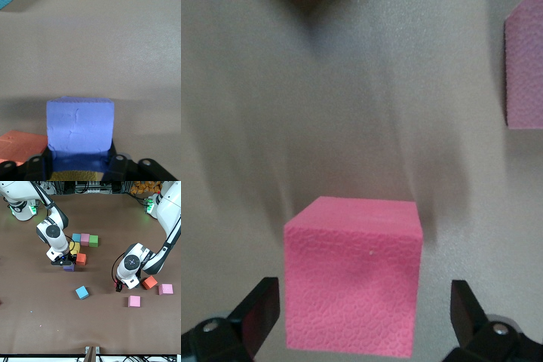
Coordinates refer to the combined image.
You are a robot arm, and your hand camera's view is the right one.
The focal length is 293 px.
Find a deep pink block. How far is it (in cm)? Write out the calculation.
Pixel: (353, 276)
Endpoints: (285, 271), (418, 280)
Size in pixels = √((418 − 285)² + (280 − 271)²) = 133 px
True size ≈ 5.7 cm
Depth = focal length × true size ÷ size in pixels = 293 × 5.7 ÷ 133 = 12.6 cm
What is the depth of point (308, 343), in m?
0.132
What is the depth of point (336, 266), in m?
0.125
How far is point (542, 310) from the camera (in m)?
0.190
